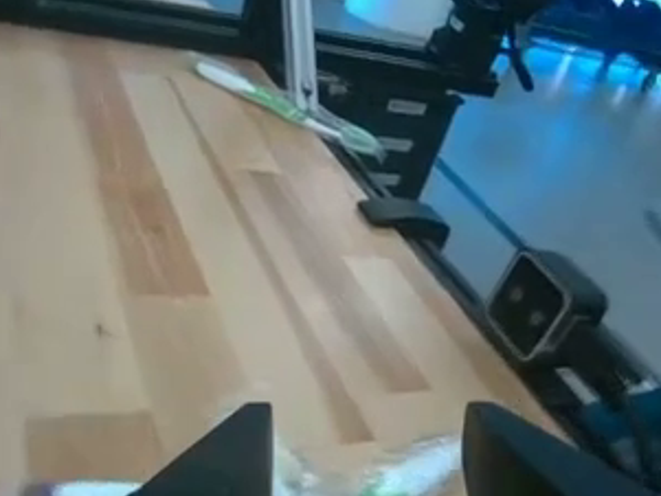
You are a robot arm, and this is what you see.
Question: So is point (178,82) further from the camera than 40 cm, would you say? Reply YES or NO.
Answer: YES.

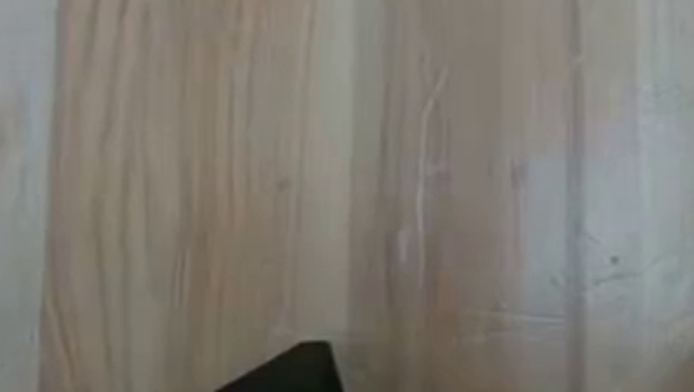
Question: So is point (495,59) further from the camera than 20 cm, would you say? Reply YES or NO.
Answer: NO.

